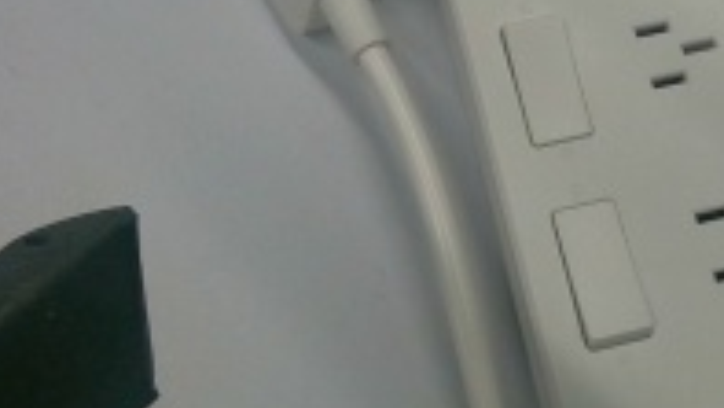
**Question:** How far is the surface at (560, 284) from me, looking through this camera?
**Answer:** 161 mm

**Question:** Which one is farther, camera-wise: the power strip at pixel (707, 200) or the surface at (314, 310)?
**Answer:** The surface at (314, 310)

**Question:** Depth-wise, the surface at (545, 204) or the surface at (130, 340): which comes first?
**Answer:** The surface at (130, 340)

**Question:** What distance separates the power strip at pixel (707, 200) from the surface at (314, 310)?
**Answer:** 92 mm

